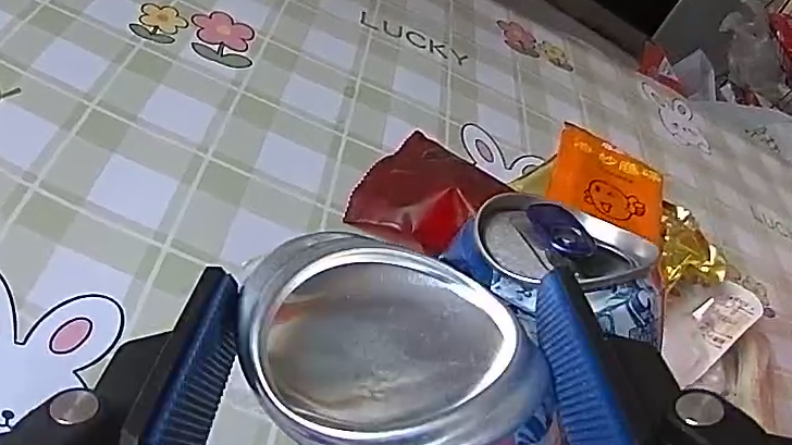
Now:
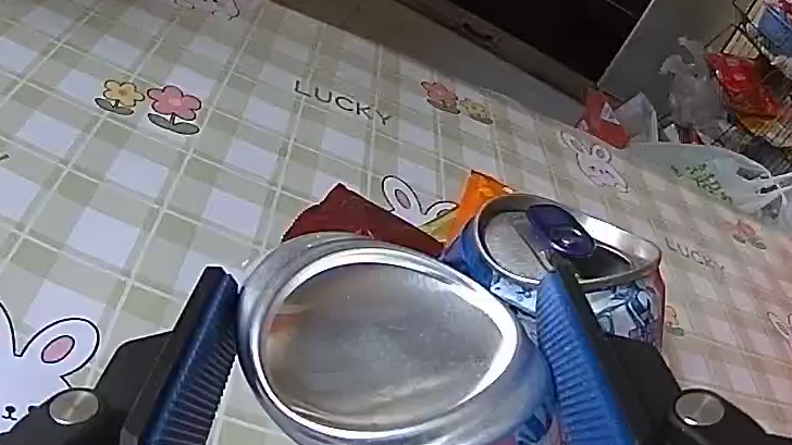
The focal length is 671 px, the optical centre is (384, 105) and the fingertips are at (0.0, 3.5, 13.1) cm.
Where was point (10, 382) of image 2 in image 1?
[8, 377]
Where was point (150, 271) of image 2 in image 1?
[190, 235]
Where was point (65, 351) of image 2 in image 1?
[81, 338]
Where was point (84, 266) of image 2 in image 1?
[108, 227]
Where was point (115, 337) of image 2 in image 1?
[140, 321]
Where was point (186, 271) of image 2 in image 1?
[235, 235]
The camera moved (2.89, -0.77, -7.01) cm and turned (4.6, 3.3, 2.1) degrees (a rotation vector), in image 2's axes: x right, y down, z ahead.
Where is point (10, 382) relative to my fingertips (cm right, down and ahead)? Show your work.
Same point in image 1: (8, 377)
Lens distortion: too large to triangulate
Estimated depth ≈ 25.3 cm
Right of the camera ≈ -17.1 cm
Down from the camera ≈ 12.7 cm
From the fingertips = (right, down, depth) − fingertips = (-17.1, 12.7, 25.3) − (0.0, 3.5, 13.1) = (-17.1, 9.2, 12.2) cm
Between the fingers? no
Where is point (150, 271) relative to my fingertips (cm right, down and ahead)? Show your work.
Same point in image 1: (190, 235)
Lens distortion: too large to triangulate
Estimated depth ≈ 34.7 cm
Right of the camera ≈ -12.9 cm
Down from the camera ≈ 9.2 cm
From the fingertips = (right, down, depth) − fingertips = (-12.9, 9.2, 34.7) − (0.0, 3.5, 13.1) = (-12.9, 5.7, 21.6) cm
Between the fingers? no
